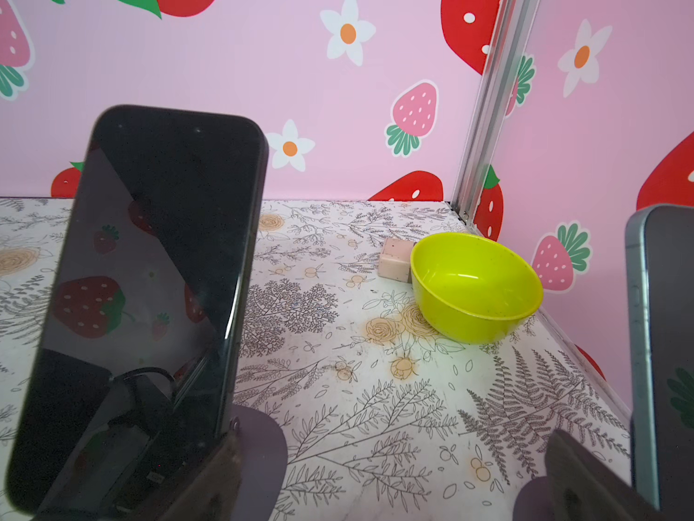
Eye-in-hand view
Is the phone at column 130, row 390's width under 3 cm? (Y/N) N
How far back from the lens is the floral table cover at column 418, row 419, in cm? 21.5 cm
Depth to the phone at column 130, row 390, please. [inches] 4.6 in
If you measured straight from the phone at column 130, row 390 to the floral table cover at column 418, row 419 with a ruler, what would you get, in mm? 161 mm
